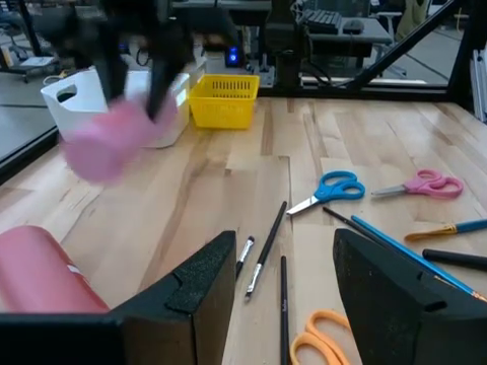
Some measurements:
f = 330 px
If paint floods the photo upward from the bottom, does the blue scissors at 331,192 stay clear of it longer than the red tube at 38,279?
yes
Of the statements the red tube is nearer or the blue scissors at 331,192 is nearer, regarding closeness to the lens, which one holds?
the red tube is nearer
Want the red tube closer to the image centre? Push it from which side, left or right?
left
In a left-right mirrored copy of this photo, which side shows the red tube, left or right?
right
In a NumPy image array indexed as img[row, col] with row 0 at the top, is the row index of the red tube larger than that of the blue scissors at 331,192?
yes
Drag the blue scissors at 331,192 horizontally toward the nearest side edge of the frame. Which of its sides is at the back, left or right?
left
